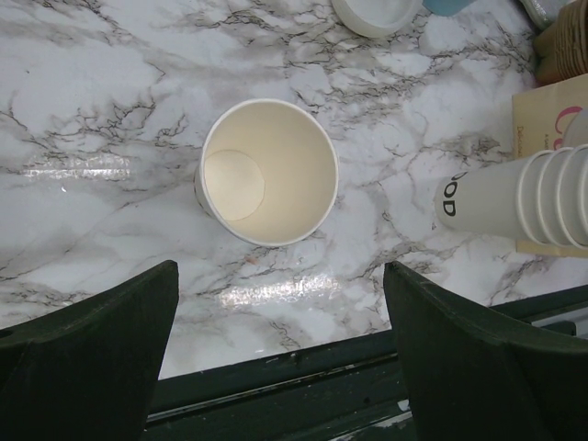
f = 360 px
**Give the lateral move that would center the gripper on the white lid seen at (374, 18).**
right by 8.0 centimeters

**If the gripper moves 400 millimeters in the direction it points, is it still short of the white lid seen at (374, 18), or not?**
no

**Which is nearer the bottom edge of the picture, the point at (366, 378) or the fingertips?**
the point at (366, 378)

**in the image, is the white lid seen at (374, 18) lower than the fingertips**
no

